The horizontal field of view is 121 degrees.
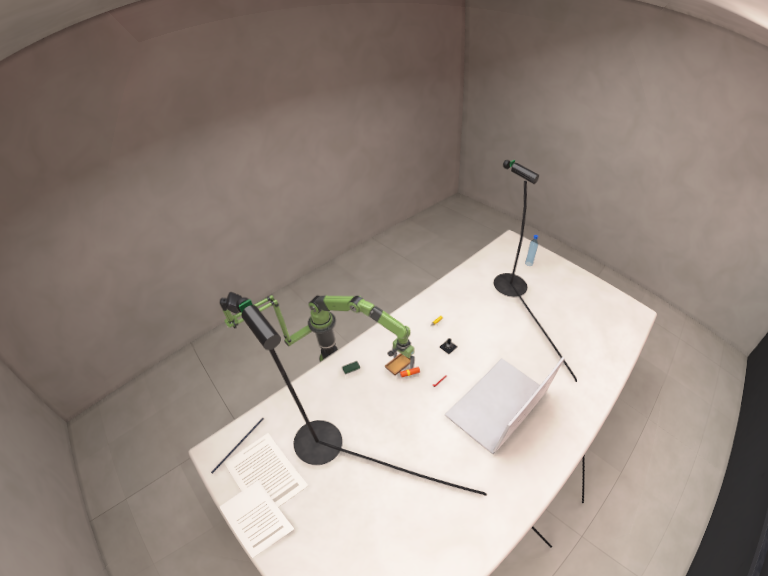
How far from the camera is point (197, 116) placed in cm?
228.0

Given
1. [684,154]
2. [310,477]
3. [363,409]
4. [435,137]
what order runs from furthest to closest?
1. [435,137]
2. [684,154]
3. [363,409]
4. [310,477]

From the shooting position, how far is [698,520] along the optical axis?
161.6 centimetres

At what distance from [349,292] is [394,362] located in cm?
167.1

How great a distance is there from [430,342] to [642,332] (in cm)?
155.4

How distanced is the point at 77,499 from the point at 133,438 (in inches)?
31.62

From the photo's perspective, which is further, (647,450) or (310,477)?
(647,450)

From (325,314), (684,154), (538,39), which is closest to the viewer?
(325,314)

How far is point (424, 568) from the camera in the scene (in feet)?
4.09

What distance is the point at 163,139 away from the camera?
86.05 inches

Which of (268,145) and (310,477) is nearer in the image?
(310,477)

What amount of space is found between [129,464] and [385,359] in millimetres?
2373

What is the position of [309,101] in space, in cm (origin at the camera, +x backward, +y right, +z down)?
(-287.0, -65.7, -164.5)

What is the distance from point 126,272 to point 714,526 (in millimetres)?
5037

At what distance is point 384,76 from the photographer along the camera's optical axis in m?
3.24

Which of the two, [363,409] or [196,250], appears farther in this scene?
[196,250]

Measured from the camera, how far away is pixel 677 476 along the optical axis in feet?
6.34

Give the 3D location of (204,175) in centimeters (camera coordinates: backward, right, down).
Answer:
(-257.6, -144.0, -90.2)

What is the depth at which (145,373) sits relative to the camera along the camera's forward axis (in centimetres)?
295.0

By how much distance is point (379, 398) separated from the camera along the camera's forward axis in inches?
75.87

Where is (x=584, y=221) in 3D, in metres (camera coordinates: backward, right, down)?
(-3.773, 2.354, -0.781)

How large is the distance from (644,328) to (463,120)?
135.94 inches

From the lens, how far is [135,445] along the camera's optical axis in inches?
94.01
